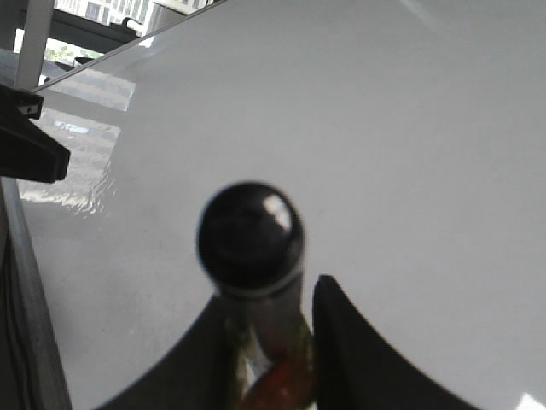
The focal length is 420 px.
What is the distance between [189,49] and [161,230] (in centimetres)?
39.5

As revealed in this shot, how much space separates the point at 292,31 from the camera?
634mm

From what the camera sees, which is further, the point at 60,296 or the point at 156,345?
the point at 60,296

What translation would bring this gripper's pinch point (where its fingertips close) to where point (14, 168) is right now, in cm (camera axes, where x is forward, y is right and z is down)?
(13.1, -15.5, -4.8)

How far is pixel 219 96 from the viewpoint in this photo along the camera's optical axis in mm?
577

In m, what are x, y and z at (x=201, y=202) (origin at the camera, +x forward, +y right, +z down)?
(0.439, -0.079, 0.006)

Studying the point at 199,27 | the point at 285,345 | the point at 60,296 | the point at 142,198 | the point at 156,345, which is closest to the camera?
the point at 285,345

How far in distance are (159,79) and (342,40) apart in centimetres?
29.1

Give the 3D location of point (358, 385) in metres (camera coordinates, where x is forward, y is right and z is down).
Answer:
(0.070, 0.014, 0.031)

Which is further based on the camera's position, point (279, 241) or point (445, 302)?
point (445, 302)

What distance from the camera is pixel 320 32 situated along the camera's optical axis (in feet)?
1.976

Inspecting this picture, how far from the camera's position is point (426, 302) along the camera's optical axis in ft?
0.976

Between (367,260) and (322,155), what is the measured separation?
0.134 m

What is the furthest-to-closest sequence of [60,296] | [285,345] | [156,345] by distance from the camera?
1. [60,296]
2. [156,345]
3. [285,345]

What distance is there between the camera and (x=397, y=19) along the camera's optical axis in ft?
1.816

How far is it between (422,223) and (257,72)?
345 mm

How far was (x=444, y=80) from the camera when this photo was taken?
43.2 cm

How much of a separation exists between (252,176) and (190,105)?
0.199 metres

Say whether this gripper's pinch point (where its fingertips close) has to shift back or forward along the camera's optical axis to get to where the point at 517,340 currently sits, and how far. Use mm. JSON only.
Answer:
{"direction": "forward", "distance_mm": 146}

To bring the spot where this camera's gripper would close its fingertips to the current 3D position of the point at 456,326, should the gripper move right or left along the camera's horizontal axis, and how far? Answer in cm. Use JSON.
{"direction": "right", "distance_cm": 11.9}

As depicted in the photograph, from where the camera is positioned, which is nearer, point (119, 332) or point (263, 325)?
point (263, 325)

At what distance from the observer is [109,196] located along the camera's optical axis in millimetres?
492

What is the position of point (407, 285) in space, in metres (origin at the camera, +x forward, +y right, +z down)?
(0.311, 0.097, 0.066)

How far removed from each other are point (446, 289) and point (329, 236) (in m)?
0.101

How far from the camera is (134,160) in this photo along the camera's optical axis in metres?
0.531

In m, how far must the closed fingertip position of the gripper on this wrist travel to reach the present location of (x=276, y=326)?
0.040

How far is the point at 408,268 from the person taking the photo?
32.0 centimetres
